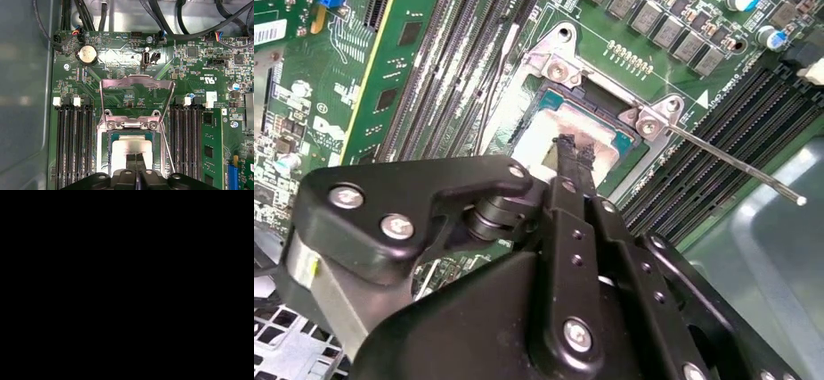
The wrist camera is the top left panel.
What depth does the camera see the point at x=205, y=36 at (centimeters)?
Answer: Approximately 19 centimeters.
What depth does the camera see the point at x=81, y=54 at (centimeters)?
Answer: Approximately 18 centimeters.
What depth does the camera see the point at x=94, y=69 at (centimeters)?
Answer: Approximately 18 centimeters.
What depth does the camera see the point at x=166, y=41 at (centimeters)?
Answer: Approximately 19 centimeters.
